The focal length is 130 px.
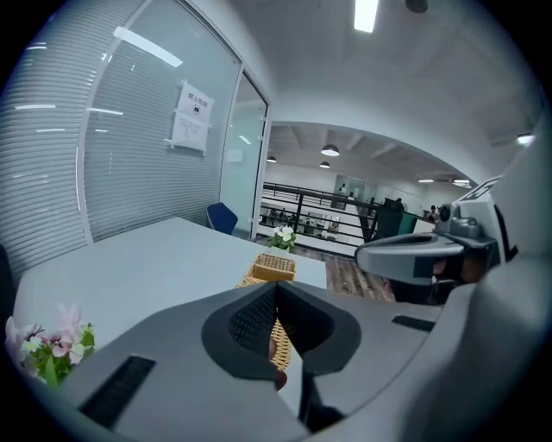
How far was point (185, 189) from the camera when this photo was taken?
2.863 feet

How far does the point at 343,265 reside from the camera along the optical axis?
191.0cm

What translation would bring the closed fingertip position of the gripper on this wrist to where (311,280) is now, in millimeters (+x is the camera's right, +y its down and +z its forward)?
(129, 177, 341)

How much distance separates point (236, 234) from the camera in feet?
7.499

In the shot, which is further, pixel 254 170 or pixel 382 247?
pixel 254 170

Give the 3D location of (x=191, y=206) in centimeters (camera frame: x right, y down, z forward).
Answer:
(-69.1, -9.8, 96.4)

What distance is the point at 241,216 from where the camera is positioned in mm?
2231

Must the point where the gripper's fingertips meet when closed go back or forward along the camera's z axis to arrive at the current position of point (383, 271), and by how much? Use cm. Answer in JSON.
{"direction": "back", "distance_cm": 1.9}

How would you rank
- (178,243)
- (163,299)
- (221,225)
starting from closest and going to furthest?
(163,299), (178,243), (221,225)

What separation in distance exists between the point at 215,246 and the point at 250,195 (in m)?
1.708

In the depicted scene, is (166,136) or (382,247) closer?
(382,247)

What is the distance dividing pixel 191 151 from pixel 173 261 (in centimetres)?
83.3

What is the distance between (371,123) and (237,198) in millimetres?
2570

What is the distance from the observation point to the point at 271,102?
1.787m

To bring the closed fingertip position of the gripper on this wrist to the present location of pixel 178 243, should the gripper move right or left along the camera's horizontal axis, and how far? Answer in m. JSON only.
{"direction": "left", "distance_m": 0.466}

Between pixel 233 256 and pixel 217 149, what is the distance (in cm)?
106.0

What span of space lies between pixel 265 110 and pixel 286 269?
2.453 m

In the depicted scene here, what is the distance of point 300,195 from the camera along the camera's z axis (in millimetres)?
2252

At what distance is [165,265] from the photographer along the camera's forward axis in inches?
14.80

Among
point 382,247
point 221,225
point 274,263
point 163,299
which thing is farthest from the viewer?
point 221,225

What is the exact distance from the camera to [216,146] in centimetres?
105.9

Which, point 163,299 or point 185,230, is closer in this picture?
point 163,299

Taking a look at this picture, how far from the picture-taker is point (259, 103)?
66.92 inches

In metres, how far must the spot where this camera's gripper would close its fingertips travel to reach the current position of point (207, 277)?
0.385

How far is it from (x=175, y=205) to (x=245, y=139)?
5.123ft

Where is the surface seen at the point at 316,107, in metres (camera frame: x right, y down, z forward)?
(0.697, -1.892, 1.765)

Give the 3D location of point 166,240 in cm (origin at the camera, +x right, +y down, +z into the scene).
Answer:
(-52.7, 10.6, 52.5)
